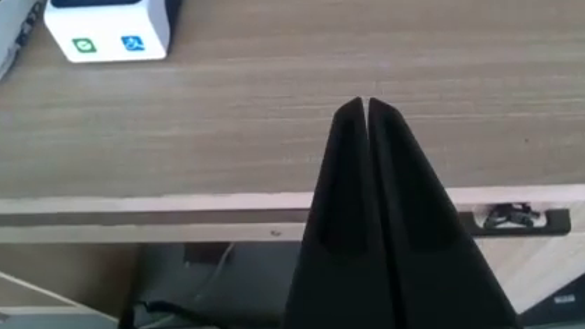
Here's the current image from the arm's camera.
Can you tell how far the surface at [409, 81] is from the camera (centimeters)? Answer in a sentence.
Along the camera's viewing axis, the surface at [409, 81] is 40.8 cm out.
How far apart are the surface at [447, 123] and the surface at [420, 73] in real space, point to point (centimeters)? Answer in a sentence.
The distance from the surface at [447, 123] to the surface at [420, 73] is 5.8 cm.
does the surface at [84, 268] sit further than 200 cm away from the lens
no
